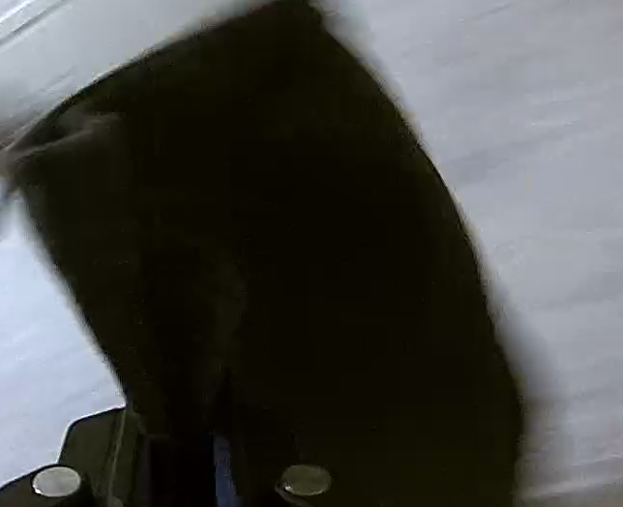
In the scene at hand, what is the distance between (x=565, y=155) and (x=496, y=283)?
0.465 feet

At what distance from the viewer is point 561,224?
397mm

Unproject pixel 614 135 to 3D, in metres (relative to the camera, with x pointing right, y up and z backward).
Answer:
(0.253, 0.089, -0.437)

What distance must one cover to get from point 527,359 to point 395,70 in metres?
0.49

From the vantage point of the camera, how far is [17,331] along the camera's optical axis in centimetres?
62.7

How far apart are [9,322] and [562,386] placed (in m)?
0.61

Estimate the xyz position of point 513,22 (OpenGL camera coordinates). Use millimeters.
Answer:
(266, 279, -682)

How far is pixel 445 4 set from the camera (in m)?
0.84

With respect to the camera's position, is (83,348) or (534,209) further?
(83,348)

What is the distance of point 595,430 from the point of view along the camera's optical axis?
0.27m

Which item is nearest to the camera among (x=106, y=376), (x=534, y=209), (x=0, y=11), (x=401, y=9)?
(x=534, y=209)

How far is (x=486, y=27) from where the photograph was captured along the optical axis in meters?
0.70

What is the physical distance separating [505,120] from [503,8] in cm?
29.9

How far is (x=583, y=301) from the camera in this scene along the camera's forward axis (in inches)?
13.32

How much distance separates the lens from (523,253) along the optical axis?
0.40 meters

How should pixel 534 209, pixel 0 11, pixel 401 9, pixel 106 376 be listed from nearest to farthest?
1. pixel 534 209
2. pixel 106 376
3. pixel 401 9
4. pixel 0 11

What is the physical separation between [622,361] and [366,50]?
635mm

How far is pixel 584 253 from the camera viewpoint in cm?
36.6

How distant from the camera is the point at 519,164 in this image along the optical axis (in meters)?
0.47

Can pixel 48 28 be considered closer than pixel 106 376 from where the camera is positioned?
No

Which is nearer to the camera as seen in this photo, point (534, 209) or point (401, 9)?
point (534, 209)

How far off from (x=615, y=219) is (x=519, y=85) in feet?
0.78

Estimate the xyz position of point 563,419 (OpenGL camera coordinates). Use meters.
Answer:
(0.136, -0.087, -0.287)
